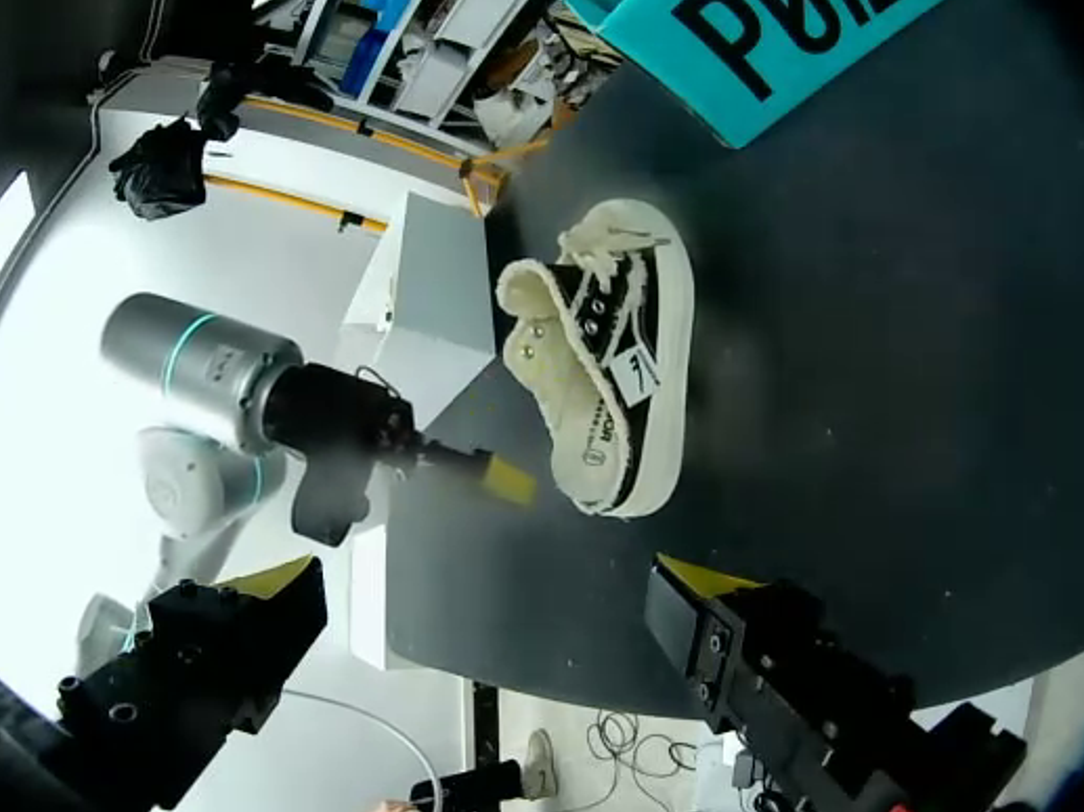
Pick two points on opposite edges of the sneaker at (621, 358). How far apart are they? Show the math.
True size: about 13.4 cm
Endpoints: (504, 358), (686, 358)
Apparent size = 686 - 504 = 182 px
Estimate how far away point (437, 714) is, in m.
1.46
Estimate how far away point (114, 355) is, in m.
0.27
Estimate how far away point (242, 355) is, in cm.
27.0
